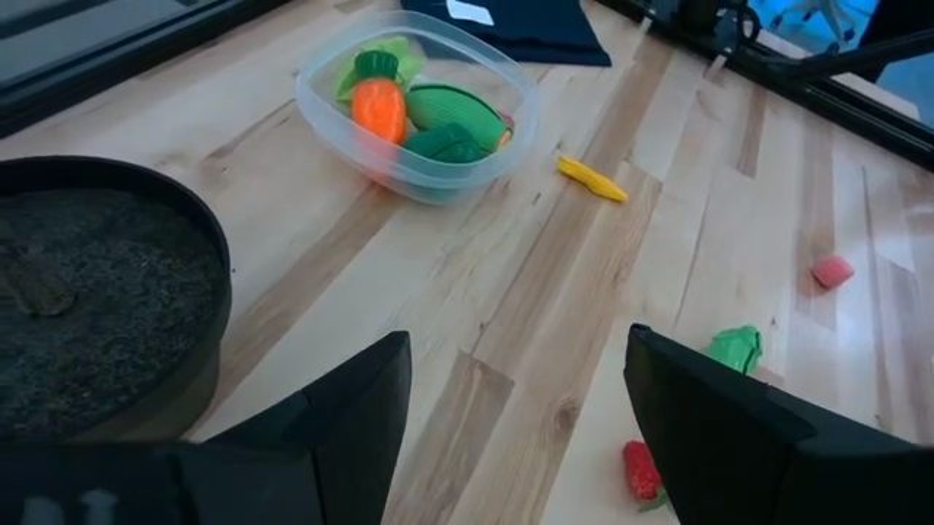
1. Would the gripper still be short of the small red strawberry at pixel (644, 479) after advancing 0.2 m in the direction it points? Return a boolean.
false
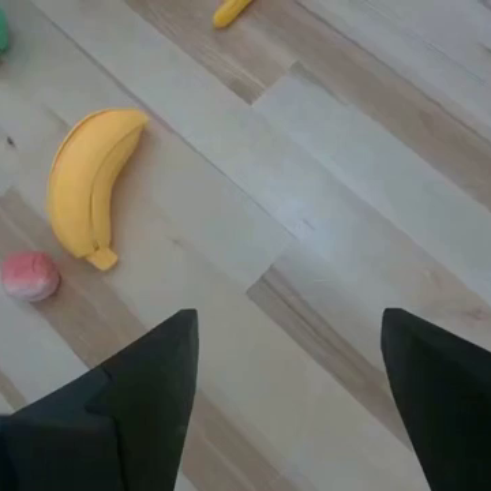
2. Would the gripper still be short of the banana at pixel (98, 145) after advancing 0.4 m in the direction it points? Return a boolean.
false
